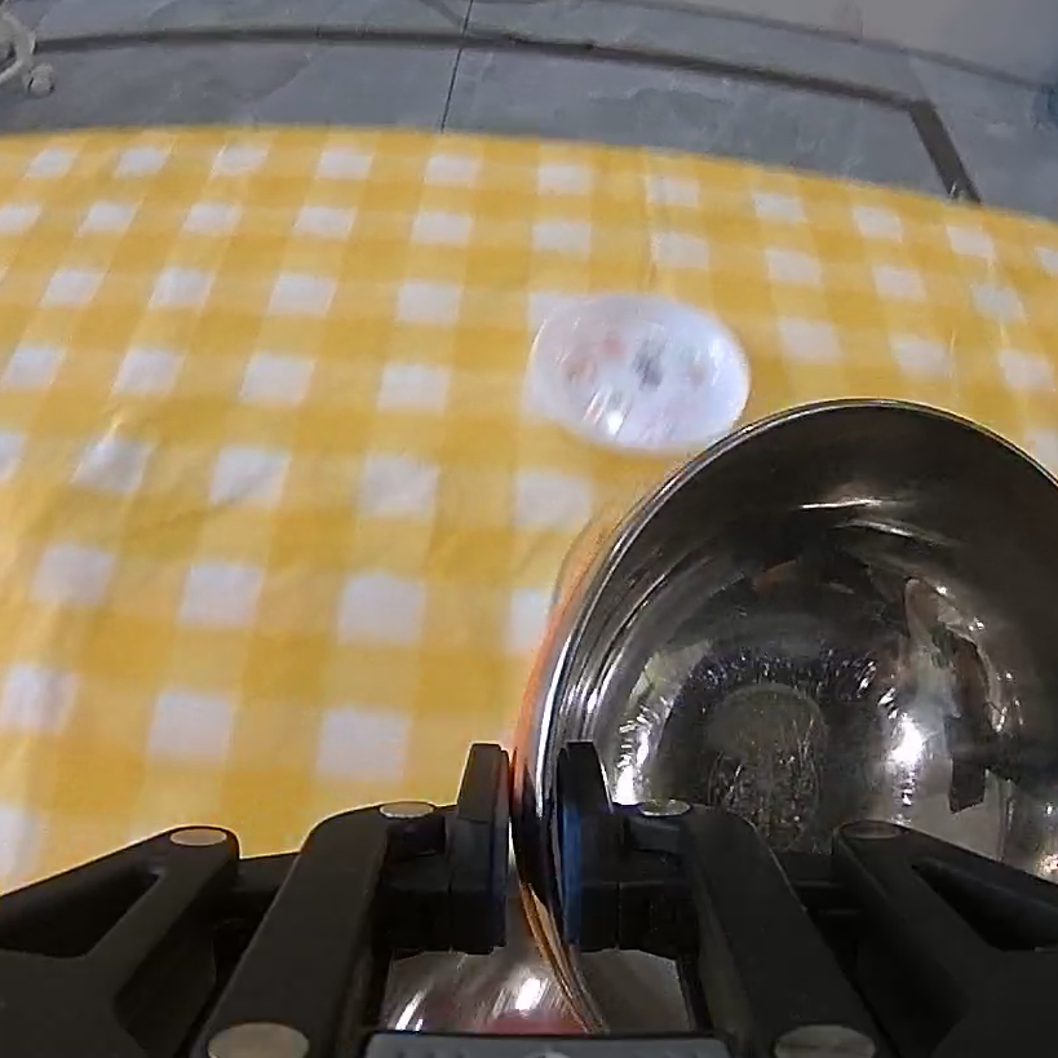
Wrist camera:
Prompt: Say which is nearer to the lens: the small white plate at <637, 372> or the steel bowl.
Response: steel bowl

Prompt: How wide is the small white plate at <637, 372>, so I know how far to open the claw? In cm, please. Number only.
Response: 9.6

